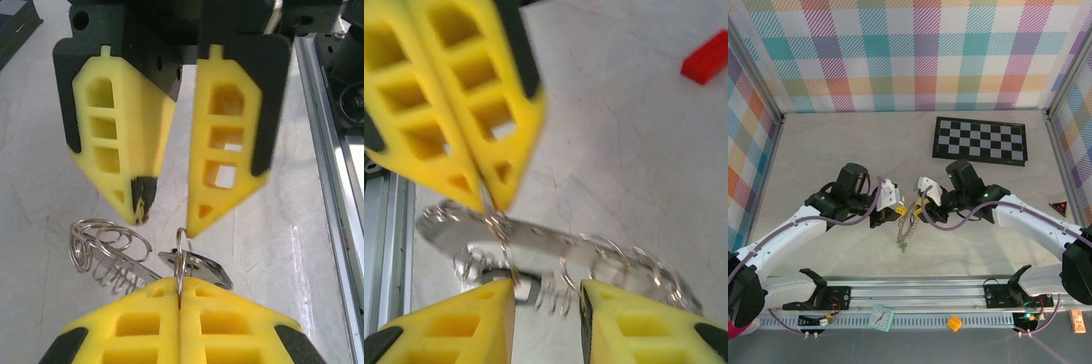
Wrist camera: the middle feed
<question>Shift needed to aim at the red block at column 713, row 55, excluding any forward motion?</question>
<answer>180 mm right and 55 mm up should do it.</answer>
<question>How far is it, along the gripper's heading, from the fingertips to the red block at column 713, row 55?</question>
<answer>Looks like 277 mm.</answer>
